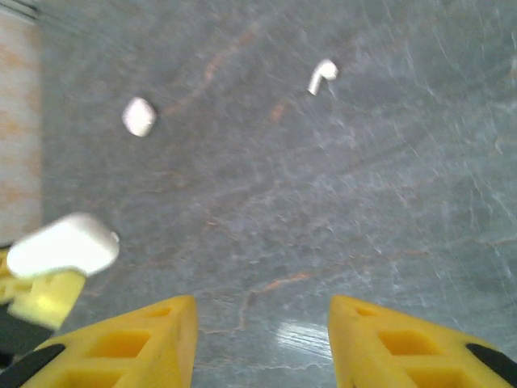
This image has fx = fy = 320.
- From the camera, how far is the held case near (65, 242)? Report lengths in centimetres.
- About 19.1 cm from the camera.
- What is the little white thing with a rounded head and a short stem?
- A wireless earbud
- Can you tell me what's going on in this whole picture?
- A dark grey, veined stone-like surface holds a white wireless earbud and a small, rounded white object. At the left, a yellow and black gripper appears to hold a smooth white case-like object. Two yellow gripper fingers reach in from the bottom edge.
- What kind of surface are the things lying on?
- They are on a dark grey, marble-like surface with reddish-brown veins and pale scratches.
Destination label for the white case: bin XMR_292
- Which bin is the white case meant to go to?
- Bin XMR_292
